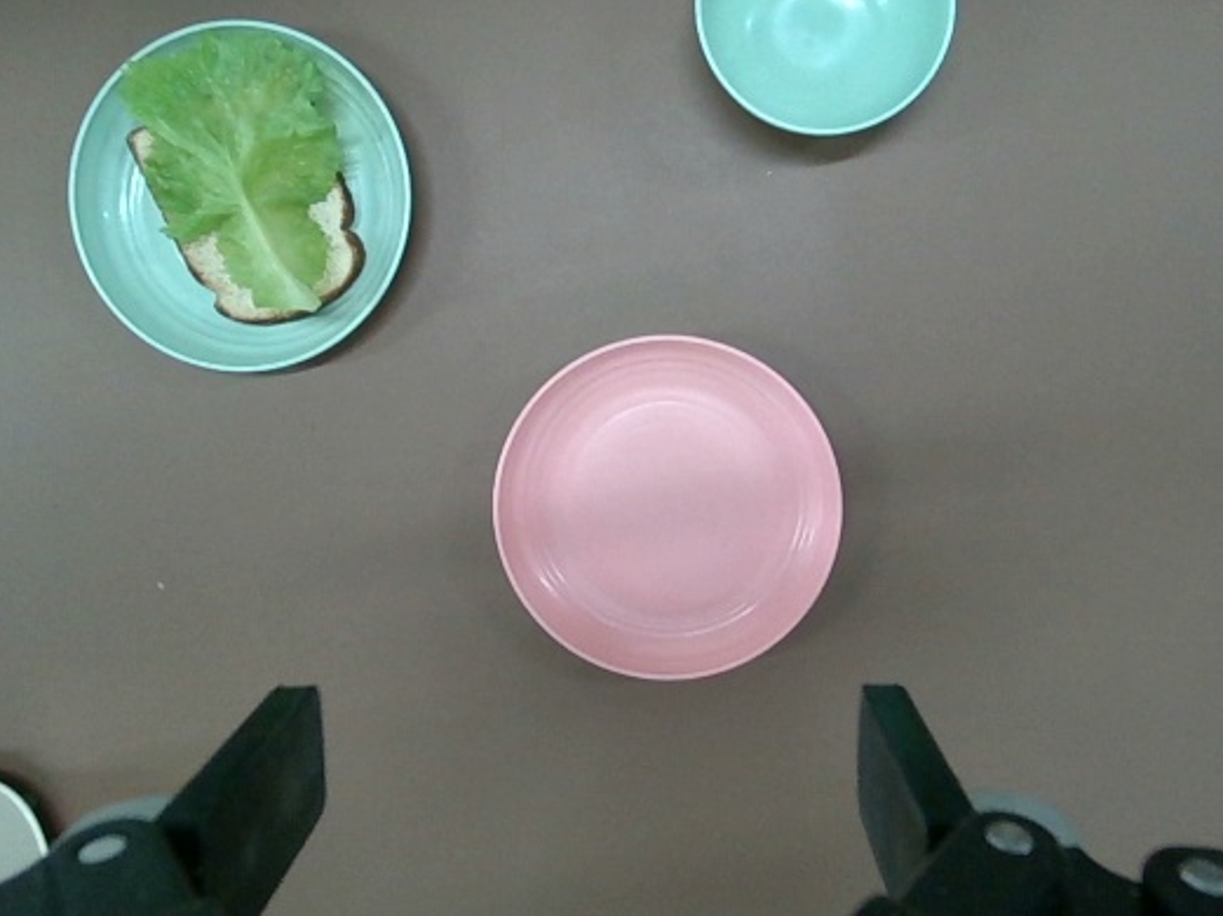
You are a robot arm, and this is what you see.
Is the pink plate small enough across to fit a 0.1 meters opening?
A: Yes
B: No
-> B
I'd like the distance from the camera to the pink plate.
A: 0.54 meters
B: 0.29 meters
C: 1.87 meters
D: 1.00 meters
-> A
